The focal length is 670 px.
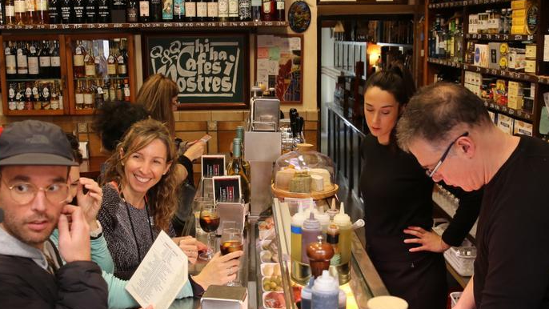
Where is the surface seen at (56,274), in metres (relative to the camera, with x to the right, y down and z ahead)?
(-0.60, 0.33, 1.85)

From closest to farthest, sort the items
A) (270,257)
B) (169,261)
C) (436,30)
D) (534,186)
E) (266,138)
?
(534,186) → (169,261) → (270,257) → (266,138) → (436,30)

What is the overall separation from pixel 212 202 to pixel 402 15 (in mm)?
3855

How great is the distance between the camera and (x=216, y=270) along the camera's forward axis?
257 centimetres

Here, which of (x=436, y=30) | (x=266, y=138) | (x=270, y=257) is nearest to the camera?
(x=270, y=257)

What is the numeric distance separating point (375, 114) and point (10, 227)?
1.97 meters

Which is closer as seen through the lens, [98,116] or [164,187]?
[164,187]

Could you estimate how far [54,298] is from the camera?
70.3 inches

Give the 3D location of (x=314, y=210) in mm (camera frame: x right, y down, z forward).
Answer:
(154, 219, 2593)

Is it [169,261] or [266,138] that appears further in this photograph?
[266,138]

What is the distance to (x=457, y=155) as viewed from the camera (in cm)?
196

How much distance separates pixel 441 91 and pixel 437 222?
3.62 m

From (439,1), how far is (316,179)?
2.97 meters

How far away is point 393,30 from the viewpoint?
752 cm

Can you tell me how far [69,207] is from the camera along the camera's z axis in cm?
195

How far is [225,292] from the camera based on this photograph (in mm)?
2130

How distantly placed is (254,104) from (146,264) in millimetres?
2598

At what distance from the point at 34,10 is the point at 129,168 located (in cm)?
394

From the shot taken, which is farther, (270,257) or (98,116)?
(98,116)

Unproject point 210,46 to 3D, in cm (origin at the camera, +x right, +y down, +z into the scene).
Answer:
(-63, -106, 659)

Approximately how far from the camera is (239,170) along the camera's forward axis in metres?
4.34

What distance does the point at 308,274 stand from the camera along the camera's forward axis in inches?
94.5

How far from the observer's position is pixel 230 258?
263 cm
